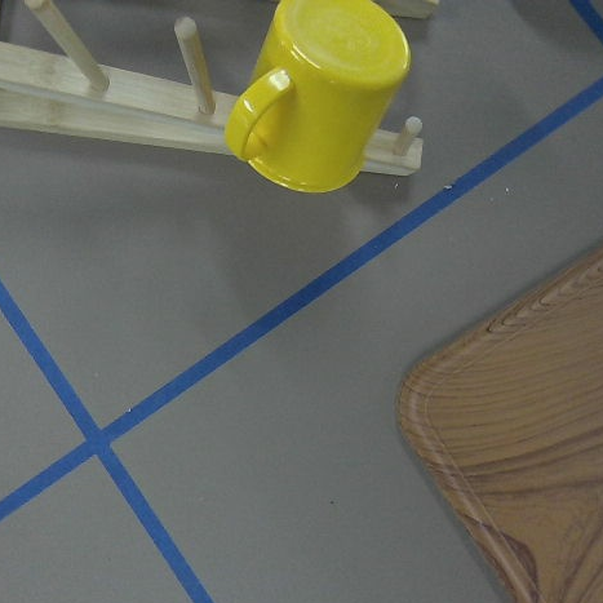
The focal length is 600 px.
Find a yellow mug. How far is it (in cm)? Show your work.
Pixel: (332, 63)
Opposite edges: (257, 62), (381, 117)
Span in the image = √((381 − 257)² + (117 − 62)²) = 136 px
Physical span ≈ 6.4 cm
Distance = focal length × physical span ÷ span in the image = 600 × 6.4 ÷ 136 = 28.2 cm
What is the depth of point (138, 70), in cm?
37.7
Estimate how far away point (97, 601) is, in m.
0.359
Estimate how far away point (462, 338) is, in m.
0.356
